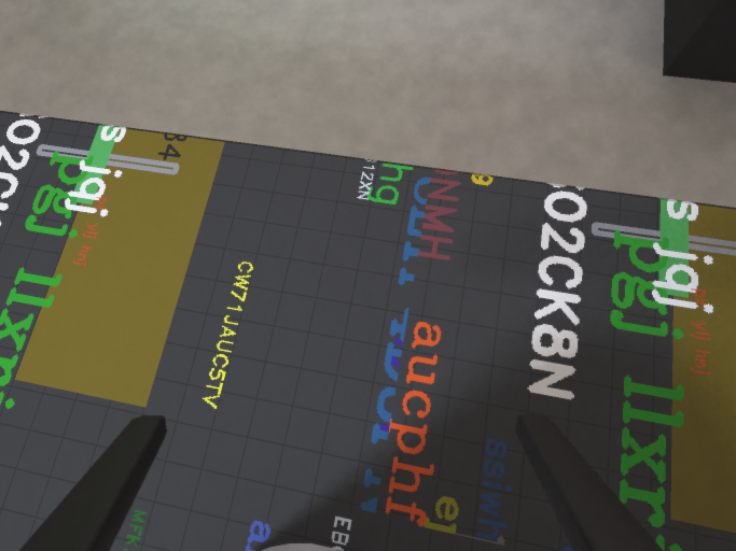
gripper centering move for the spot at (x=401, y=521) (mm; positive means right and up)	[+19, -74]
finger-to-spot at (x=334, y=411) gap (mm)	87
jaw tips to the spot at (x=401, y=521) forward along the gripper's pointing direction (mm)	50
